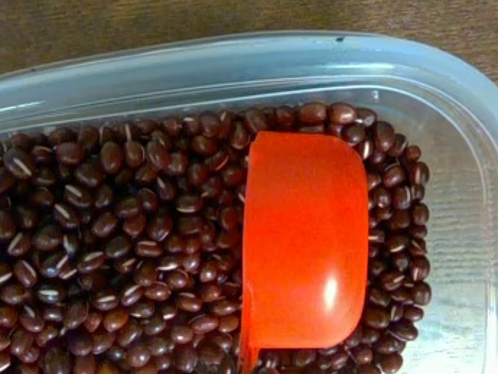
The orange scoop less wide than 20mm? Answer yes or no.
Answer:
No.
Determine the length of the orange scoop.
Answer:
53mm.
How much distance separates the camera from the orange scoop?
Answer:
109mm.
